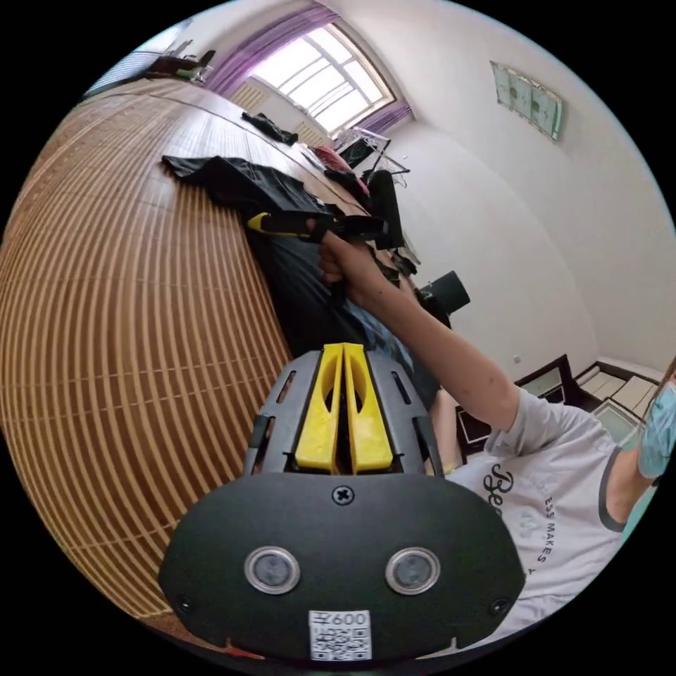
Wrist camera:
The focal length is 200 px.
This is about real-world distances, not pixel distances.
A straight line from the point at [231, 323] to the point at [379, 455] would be 0.2 m long.
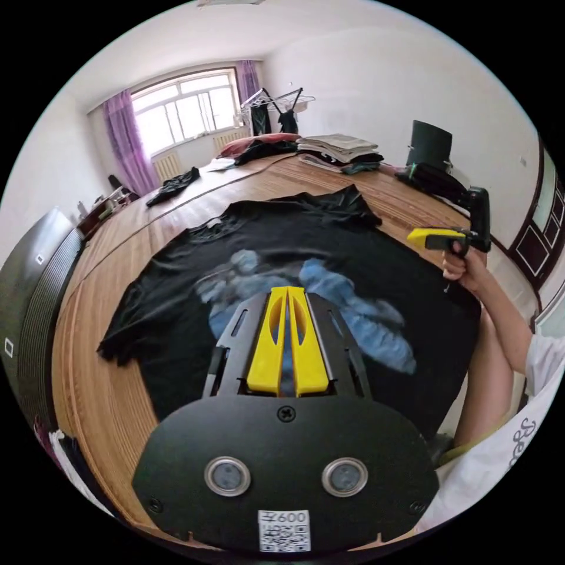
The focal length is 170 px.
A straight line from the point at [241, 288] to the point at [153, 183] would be 4.8 m long.
